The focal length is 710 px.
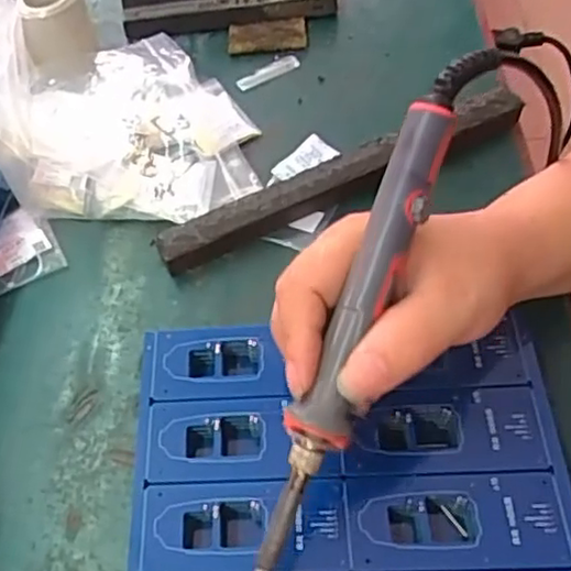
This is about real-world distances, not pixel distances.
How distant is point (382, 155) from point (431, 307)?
178mm

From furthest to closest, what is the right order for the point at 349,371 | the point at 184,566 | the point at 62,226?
the point at 62,226, the point at 184,566, the point at 349,371

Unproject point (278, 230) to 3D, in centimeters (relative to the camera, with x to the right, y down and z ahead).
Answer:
(-0.4, -3.3, 42.4)

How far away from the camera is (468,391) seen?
0.34 metres

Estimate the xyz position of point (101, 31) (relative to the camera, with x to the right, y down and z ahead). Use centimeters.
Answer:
(-14.2, -19.7, 54.0)

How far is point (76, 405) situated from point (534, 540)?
228 millimetres

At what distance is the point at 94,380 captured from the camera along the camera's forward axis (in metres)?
0.37

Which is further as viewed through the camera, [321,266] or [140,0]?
[140,0]

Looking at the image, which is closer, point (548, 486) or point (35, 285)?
point (548, 486)

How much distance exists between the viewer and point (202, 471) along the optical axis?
324mm

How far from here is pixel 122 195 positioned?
16.87 inches

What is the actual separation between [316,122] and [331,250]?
8.08 inches

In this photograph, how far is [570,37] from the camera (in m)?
1.74

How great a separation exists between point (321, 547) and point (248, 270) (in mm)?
166

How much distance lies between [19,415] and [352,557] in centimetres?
18.6

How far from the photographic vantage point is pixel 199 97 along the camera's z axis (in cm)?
47.0

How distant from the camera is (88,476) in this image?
34.5cm

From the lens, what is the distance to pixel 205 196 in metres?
0.42

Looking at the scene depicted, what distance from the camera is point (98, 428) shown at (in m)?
0.36

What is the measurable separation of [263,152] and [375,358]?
0.748ft

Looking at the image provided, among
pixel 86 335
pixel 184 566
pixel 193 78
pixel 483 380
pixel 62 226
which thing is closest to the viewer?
pixel 184 566

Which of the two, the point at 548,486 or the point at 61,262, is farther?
the point at 61,262

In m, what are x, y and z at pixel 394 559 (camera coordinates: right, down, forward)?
(0.046, 0.116, 0.301)
